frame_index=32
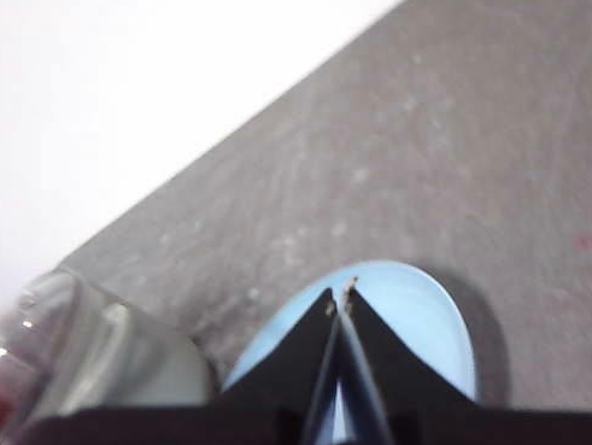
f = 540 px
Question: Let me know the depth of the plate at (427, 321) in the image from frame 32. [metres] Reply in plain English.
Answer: Estimated at 0.322 m.

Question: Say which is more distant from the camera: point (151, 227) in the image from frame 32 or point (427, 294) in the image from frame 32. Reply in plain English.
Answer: It would be point (151, 227) in the image from frame 32.

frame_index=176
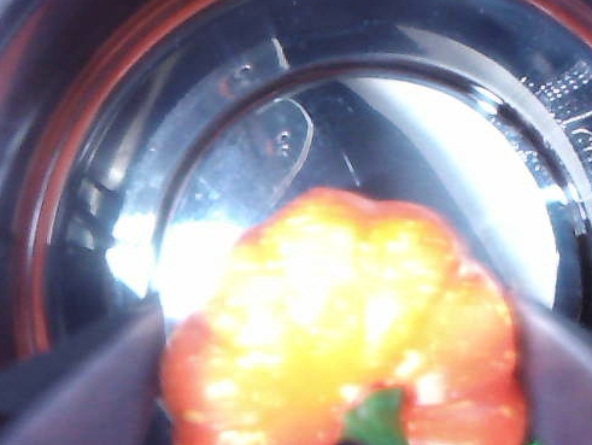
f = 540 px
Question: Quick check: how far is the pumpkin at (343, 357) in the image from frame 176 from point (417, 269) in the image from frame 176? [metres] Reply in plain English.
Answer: Close to 0.021 m.

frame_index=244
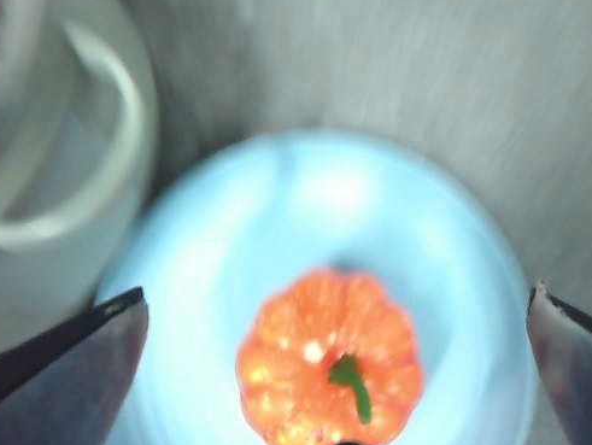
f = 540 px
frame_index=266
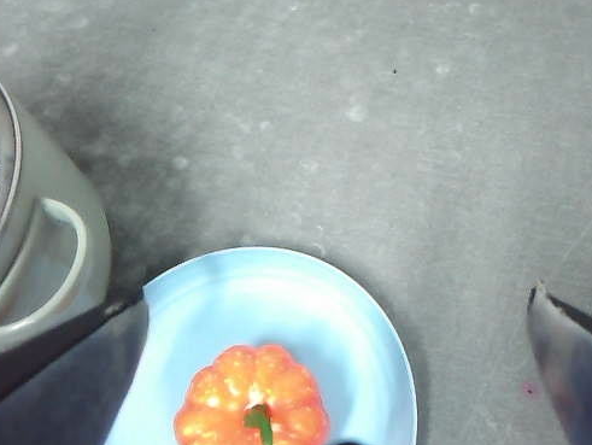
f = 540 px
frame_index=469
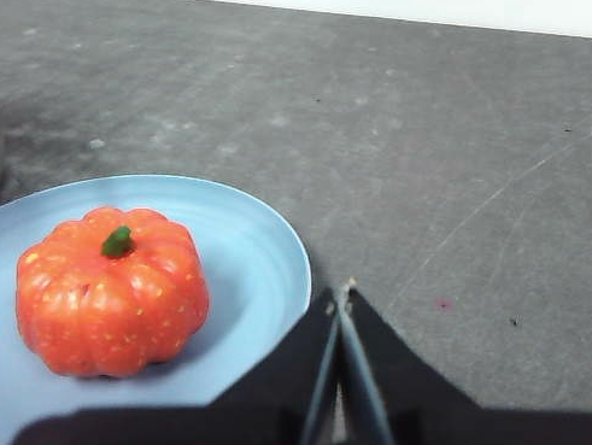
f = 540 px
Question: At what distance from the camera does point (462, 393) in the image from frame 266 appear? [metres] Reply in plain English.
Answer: It's about 0.330 m away.

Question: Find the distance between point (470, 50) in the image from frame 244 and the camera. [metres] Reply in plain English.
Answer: Point (470, 50) in the image from frame 244 sits about 0.307 m away.

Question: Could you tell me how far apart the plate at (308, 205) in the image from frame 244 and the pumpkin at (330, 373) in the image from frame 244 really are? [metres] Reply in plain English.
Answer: ~0.102 m

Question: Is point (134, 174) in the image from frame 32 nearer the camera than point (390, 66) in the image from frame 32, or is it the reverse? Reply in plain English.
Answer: Point (390, 66) in the image from frame 32, it seems.

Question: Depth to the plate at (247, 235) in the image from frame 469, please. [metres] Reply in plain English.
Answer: It's roughly 0.327 m from the lens.

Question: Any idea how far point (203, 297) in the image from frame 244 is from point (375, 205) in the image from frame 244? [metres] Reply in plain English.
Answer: ~0.099 m

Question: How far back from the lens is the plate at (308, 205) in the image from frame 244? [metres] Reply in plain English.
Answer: That's 0.286 m.

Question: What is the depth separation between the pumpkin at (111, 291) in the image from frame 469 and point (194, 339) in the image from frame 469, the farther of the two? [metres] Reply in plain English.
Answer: Point (194, 339) in the image from frame 469 is 0.050 m farther back.

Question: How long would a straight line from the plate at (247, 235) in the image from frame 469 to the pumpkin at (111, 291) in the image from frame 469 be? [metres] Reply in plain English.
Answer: They're about 0.112 m apart.

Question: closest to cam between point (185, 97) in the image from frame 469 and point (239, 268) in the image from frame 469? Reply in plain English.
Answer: Pretty sure it's point (239, 268) in the image from frame 469.

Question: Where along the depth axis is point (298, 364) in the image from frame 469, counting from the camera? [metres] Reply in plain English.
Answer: Looks like 0.092 m.

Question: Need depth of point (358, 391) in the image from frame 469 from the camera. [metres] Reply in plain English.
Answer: The depth is 0.095 m.

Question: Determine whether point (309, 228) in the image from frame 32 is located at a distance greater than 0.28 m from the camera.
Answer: yes

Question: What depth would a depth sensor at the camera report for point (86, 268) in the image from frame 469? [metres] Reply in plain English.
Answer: I'd say 0.233 m.

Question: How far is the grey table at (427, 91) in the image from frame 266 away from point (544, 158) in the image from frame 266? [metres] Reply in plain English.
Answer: I'd say 0.108 m.

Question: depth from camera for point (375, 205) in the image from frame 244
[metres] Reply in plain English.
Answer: 0.281 m, roughly.

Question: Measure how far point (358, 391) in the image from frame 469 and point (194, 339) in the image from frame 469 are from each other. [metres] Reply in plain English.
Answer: Approximately 0.193 m.

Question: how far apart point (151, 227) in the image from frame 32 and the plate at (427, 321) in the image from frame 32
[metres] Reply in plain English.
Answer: About 0.594 m apart.

